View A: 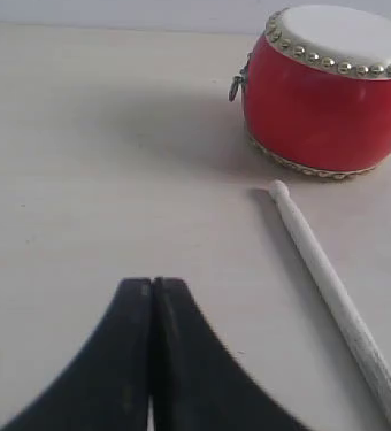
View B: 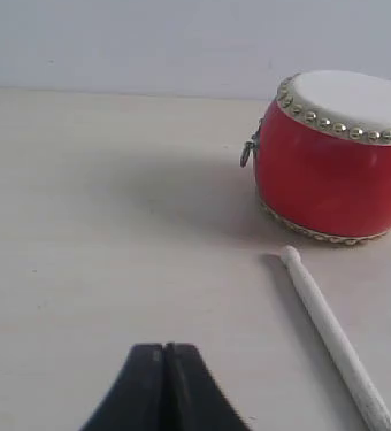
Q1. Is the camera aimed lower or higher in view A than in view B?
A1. Lower

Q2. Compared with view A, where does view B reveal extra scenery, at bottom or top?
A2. Top

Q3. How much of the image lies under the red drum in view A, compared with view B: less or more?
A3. More

